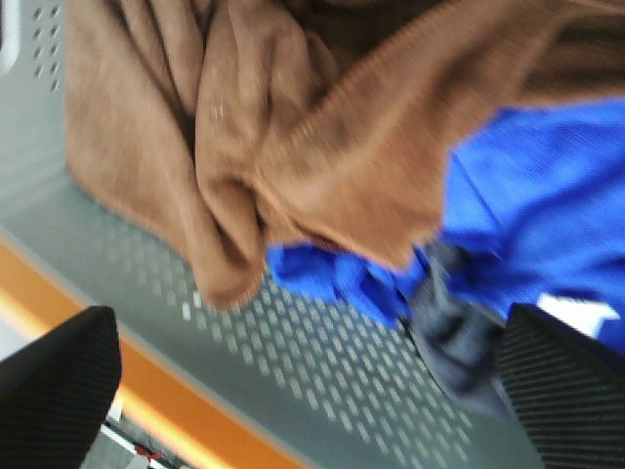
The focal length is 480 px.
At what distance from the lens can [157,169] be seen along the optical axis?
0.282m

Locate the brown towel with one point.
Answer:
[293,127]

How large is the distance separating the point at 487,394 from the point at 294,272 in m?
0.134

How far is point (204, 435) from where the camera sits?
22.6 cm

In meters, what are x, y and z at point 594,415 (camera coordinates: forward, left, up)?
(0.087, -0.051, -0.036)

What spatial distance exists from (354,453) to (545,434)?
6.46 inches

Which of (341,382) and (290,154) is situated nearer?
(290,154)

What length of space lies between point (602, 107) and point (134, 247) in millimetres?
256

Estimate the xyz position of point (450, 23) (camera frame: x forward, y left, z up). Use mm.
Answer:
(181, -52, 70)

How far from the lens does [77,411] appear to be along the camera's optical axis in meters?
0.101

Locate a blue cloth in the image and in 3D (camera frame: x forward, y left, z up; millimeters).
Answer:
[547, 214], at (235, -115, -1)

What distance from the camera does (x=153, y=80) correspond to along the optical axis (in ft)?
0.867

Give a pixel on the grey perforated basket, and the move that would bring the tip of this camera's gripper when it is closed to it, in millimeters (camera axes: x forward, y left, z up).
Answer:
(322, 352), offset (165, -7, -50)

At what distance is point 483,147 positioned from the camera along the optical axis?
239 millimetres

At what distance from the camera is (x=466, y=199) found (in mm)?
254

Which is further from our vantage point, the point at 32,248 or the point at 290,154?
the point at 32,248

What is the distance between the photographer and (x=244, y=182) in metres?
0.262

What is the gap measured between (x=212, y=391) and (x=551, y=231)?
18.5cm

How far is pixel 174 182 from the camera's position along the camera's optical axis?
0.889 feet

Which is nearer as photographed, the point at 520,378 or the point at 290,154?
the point at 520,378
